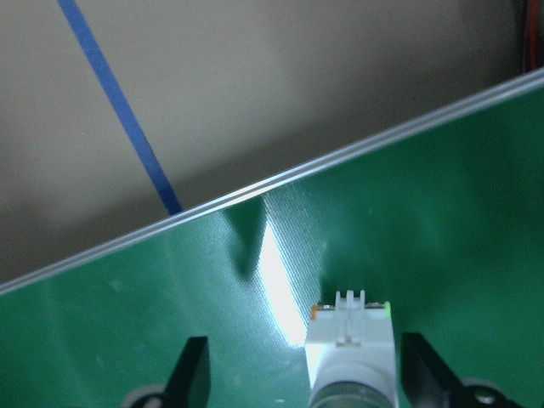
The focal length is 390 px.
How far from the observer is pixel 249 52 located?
0.202 meters

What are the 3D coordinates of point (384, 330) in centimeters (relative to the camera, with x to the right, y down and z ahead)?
(3.9, 4.5, 13.9)

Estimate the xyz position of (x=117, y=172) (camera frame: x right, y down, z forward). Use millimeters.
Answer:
(-96, -19, 238)

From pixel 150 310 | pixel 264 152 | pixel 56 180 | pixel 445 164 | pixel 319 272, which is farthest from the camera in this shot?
pixel 56 180

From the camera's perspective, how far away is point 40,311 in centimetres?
19.8

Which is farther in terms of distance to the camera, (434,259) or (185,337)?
(185,337)

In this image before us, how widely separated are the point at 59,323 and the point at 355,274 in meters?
0.151

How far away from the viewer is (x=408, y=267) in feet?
0.514

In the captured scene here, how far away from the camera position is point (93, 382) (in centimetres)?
21.0

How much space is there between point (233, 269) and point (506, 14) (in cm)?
16.7

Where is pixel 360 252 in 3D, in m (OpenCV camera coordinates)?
(0.034, 0.020, 0.158)

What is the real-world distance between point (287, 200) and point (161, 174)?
10.7 cm

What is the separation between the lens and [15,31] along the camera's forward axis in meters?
0.221

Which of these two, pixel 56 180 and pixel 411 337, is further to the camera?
pixel 56 180

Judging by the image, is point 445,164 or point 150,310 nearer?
point 445,164

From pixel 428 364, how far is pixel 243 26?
0.171 metres

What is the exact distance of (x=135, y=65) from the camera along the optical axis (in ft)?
0.705

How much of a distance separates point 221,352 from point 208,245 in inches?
2.23

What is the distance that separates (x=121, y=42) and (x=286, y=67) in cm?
9.1

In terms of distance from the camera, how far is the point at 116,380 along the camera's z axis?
0.206 m

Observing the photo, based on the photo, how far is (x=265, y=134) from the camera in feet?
0.703

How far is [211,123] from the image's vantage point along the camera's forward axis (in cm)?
21.8

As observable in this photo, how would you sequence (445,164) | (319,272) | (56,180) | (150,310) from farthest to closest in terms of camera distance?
(56,180) → (150,310) → (319,272) → (445,164)
